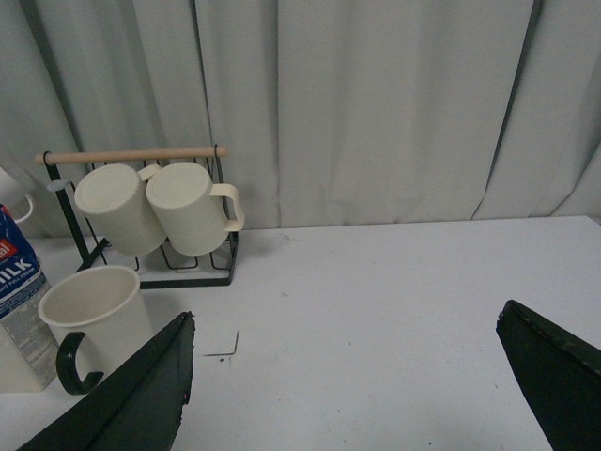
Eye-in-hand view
**Question:** Tell me which of the surface at (368, 173) and the surface at (32, 330) sits nearer to the lens. Use a full sentence.
**Answer:** Measured from the camera, the closer of the surface at (368, 173) and the surface at (32, 330) is the surface at (32, 330).

**Question:** Please report the distance between the lens and the surface at (291, 143). Use a full sentence.
**Answer:** Relative to the camera, the surface at (291, 143) sits at a depth of 54.4 cm.

**Question:** How far does the camera sit from the surface at (577, 190)? Use a full sentence.
**Answer:** The surface at (577, 190) has a depth from the camera of 63.7 cm.

**Question:** If you stretched a string from the surface at (32, 330) straight to the surface at (368, 173), how long would it be? Use a full sentence.
**Answer:** Measured in 3D, the distance from the surface at (32, 330) to the surface at (368, 173) is 47.1 cm.

